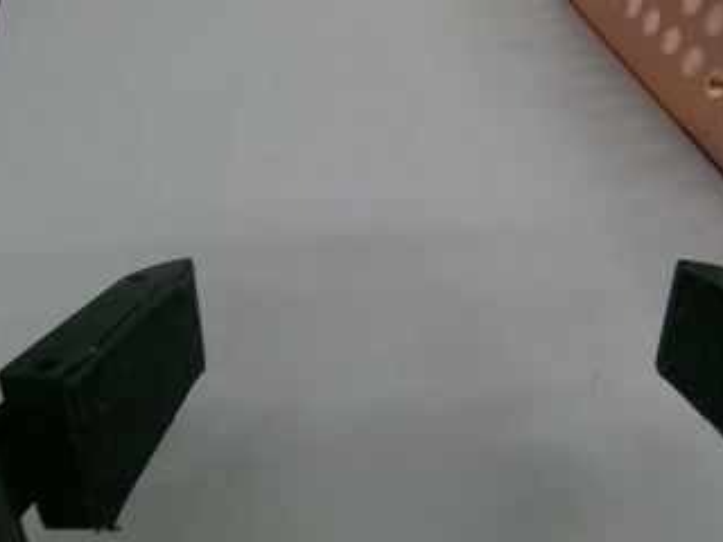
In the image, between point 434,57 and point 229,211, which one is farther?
point 434,57

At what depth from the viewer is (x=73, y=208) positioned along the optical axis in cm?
15.8

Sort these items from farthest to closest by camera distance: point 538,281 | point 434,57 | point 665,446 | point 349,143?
point 434,57 > point 349,143 > point 538,281 > point 665,446

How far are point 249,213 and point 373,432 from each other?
3.23 inches

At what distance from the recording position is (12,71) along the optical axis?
0.203 meters

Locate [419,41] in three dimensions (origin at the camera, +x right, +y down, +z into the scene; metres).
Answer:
(0.028, -0.111, 0.235)

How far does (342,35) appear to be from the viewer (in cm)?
23.4

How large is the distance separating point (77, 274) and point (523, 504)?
133 mm

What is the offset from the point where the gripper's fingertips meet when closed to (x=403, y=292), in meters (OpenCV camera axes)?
(-0.002, 0.000, 0.034)

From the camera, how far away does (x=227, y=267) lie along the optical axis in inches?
5.81

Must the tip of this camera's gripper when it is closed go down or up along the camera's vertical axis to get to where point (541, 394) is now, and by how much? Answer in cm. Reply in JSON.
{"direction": "down", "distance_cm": 2.6}

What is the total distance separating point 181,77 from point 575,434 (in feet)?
0.644

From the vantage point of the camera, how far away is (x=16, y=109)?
0.187 metres

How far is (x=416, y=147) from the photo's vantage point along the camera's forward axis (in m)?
0.186

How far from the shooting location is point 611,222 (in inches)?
6.60

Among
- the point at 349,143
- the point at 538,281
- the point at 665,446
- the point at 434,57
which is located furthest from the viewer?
the point at 434,57

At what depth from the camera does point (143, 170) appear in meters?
0.170

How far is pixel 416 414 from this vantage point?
12.3cm

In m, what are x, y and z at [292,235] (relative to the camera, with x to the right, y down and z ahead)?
(-0.022, -0.011, 0.156)

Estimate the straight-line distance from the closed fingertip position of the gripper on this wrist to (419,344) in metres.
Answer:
0.027

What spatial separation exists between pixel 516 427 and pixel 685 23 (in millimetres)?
181

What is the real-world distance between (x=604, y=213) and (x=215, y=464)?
14.7 cm

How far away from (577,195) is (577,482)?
0.338ft

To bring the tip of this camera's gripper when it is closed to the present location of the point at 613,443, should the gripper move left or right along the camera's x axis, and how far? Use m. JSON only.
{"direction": "right", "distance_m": 0.049}

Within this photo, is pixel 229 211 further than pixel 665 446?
Yes

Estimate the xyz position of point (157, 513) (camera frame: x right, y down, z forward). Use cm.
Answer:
(-4.3, 5.2, 10.5)
